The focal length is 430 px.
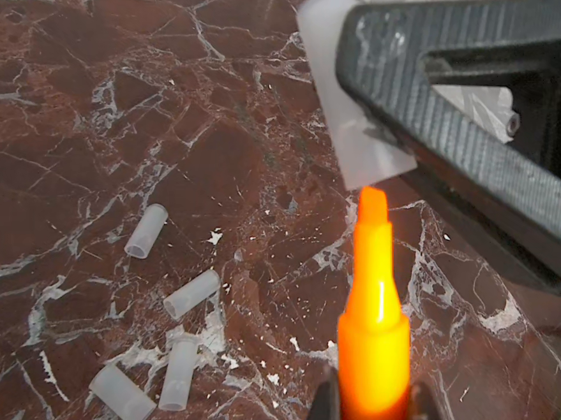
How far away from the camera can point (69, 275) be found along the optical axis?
1.054ft

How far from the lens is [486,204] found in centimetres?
7.5

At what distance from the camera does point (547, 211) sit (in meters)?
0.070

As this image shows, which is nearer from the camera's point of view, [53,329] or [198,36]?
[53,329]

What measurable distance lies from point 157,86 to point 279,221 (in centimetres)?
16.9

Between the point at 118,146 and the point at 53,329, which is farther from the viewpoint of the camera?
the point at 118,146

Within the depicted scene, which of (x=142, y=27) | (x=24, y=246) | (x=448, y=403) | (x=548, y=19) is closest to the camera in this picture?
(x=548, y=19)

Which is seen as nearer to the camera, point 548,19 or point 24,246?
point 548,19

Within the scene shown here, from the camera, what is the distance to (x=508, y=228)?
7.7 cm

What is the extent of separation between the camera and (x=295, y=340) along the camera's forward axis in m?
0.340

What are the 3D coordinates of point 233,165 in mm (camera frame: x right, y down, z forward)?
(-38, -40, 411)

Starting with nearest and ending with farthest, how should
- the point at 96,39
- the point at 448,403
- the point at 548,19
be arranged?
1. the point at 548,19
2. the point at 448,403
3. the point at 96,39

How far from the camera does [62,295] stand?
1.027 ft

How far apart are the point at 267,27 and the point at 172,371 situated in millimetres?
402

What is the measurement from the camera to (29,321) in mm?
301

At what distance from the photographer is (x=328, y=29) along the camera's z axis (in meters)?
0.079

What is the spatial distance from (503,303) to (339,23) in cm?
42.7

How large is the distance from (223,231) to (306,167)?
112mm

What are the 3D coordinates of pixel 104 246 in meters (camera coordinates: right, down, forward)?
(-0.116, 0.022, 0.337)

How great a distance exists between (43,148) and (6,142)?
22 millimetres

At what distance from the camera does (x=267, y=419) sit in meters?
0.306

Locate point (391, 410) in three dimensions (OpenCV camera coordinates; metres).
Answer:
(0.021, 0.035, 0.082)

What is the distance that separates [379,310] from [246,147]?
1.173 feet
